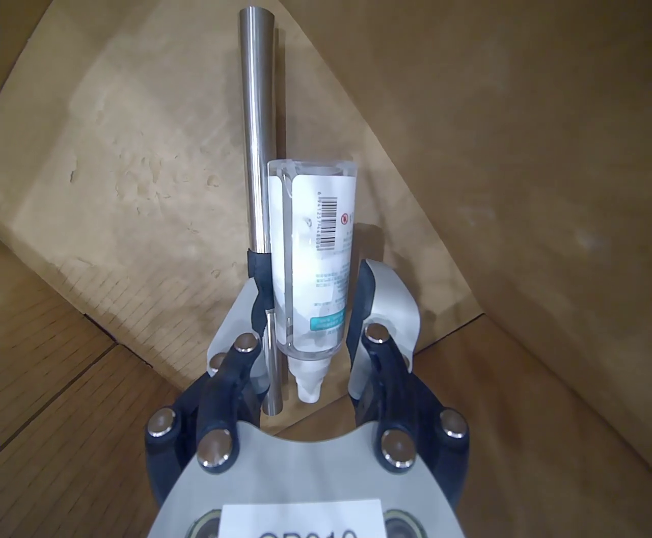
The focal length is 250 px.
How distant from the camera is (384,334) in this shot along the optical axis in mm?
85

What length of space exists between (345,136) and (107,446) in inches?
8.68

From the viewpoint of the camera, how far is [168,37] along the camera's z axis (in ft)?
0.352

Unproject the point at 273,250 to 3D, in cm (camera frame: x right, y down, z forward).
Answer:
(-2.2, -0.9, 11.9)

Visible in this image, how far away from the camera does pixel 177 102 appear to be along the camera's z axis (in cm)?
11.9

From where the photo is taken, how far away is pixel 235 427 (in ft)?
0.210

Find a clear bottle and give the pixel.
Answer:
(313, 244)

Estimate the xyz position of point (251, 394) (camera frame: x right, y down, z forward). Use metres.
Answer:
(-0.022, 0.041, 0.082)

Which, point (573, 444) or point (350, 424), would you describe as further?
point (350, 424)

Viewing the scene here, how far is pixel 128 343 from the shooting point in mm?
180

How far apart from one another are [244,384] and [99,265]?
0.147 metres

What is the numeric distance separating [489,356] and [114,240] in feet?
0.768

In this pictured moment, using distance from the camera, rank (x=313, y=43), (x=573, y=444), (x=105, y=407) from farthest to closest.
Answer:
(x=105, y=407)
(x=313, y=43)
(x=573, y=444)

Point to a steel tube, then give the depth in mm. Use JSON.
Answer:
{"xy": [256, 153], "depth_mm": 114}

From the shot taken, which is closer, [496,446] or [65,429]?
[496,446]

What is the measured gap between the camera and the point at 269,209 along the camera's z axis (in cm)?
11.2

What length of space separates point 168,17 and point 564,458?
0.826ft

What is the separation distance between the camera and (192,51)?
11.0 cm

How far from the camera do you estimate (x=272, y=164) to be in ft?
0.339
